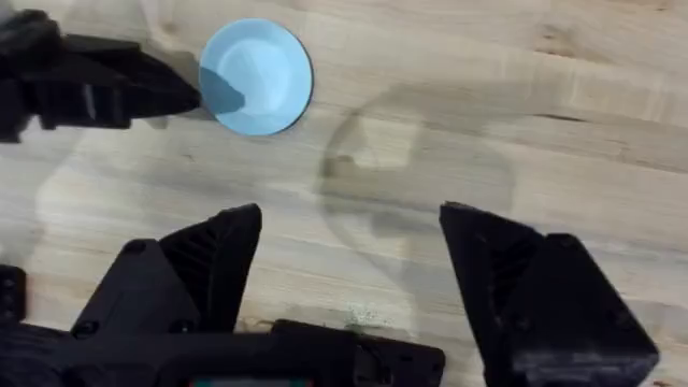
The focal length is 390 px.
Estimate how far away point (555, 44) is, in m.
0.38
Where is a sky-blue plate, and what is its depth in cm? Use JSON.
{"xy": [256, 70], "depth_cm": 39.8}
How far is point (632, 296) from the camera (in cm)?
42.8
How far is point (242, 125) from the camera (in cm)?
40.7
